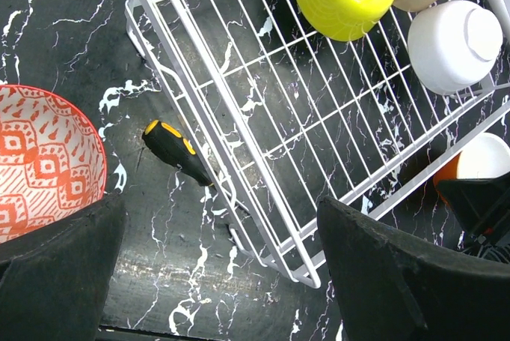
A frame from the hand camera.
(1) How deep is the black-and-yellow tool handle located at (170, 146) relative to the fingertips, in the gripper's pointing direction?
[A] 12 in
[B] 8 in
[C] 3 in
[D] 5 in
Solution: [D] 5 in
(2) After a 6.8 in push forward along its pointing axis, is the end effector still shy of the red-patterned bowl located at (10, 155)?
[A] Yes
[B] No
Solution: [B] No
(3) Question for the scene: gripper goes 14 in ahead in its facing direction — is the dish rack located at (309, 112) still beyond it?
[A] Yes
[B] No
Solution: [B] No
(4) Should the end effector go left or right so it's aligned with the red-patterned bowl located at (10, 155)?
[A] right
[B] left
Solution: [B] left
